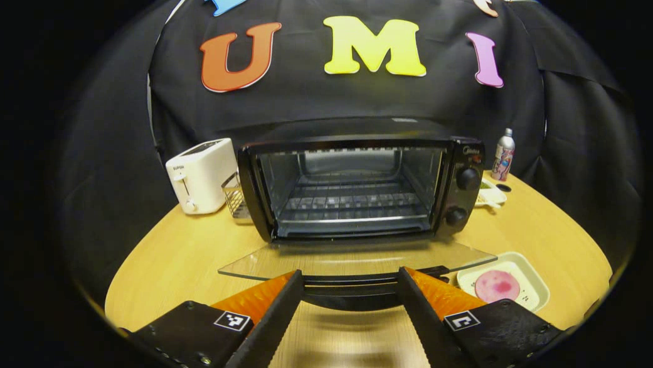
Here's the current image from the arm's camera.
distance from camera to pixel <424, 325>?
2.8 in
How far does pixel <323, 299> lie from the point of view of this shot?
5.2 in
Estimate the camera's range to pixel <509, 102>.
18.7 in
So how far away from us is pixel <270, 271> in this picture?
10.2 in
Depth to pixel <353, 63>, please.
19.7 in
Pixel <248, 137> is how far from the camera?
22.9 in
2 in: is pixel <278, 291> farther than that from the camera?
yes
